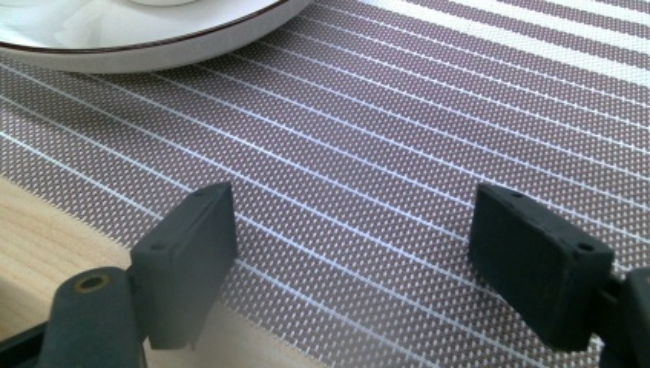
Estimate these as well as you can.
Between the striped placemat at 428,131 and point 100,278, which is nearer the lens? Point 100,278
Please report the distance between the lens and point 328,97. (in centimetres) 13.6 cm
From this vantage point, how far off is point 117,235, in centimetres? 10.7 cm
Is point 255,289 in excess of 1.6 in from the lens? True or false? True
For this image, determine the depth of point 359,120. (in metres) 0.130 m
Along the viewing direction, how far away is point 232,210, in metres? 0.088 m
